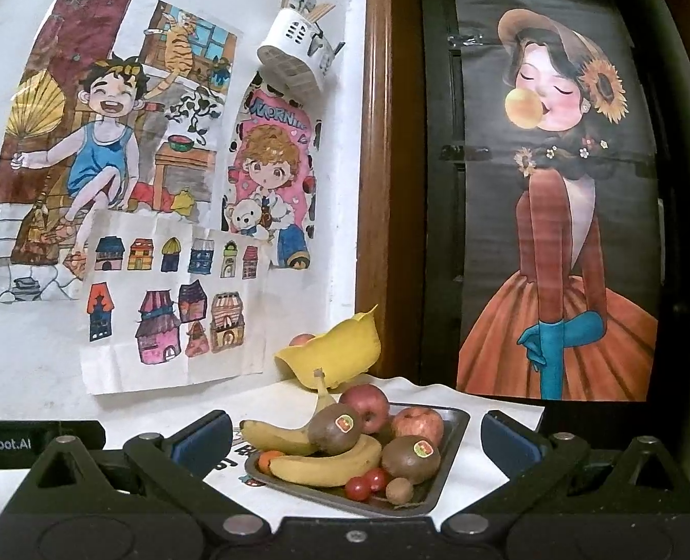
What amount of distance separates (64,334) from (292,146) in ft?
1.908

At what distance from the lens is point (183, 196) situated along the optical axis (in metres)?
0.581

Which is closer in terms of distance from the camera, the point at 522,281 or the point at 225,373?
the point at 225,373

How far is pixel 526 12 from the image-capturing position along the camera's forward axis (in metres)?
0.948

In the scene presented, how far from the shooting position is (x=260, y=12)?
0.675 m

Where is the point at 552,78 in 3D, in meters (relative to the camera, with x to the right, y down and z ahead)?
(0.619, -0.636, 0.932)

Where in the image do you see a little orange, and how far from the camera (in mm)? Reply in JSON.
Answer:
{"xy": [266, 461], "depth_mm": 361}

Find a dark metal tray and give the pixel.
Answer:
[448,448]

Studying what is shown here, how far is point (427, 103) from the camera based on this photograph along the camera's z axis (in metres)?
1.047

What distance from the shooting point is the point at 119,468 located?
70 millimetres

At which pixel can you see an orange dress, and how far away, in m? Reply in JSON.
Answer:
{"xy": [558, 224], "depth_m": 0.929}

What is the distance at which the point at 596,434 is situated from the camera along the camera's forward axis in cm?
87.1

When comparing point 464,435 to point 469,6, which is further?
point 469,6

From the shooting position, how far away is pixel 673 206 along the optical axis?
815 mm

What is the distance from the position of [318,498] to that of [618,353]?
963mm

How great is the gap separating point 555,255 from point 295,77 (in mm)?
786

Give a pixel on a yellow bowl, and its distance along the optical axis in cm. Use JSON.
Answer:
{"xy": [334, 355], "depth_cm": 65.7}

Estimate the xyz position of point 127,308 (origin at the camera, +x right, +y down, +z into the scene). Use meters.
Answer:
(-0.320, 0.034, 0.501)

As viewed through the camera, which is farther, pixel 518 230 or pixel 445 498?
pixel 518 230

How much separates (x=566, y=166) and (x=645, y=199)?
0.266 m

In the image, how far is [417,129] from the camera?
3.297 feet
